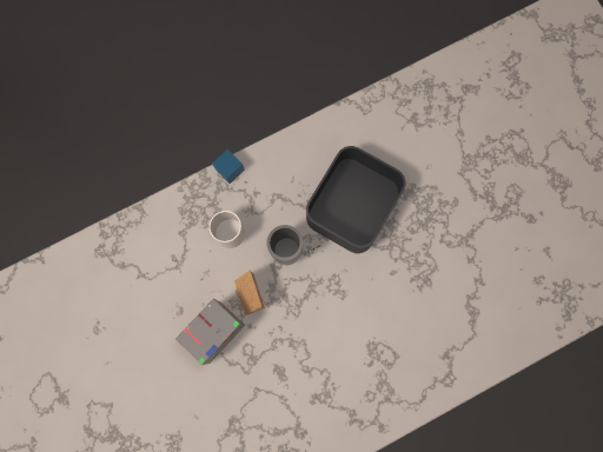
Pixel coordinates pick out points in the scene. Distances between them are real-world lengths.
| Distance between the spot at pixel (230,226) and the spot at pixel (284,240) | 9 centimeters |
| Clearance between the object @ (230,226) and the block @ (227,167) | 6 centimeters |
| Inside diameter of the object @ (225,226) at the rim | 4 centimeters |
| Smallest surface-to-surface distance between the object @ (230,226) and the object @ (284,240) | 4 centimeters |
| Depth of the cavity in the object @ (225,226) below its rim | 5 centimeters |
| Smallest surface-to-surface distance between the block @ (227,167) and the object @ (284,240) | 12 centimeters |
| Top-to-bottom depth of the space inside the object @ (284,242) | 7 centimeters |
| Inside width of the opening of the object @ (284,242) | 4 centimeters |
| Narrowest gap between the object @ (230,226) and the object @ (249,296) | 5 centimeters |
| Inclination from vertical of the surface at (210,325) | 90 degrees |
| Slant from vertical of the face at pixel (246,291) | 27 degrees |
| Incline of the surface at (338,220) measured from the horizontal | 0 degrees |
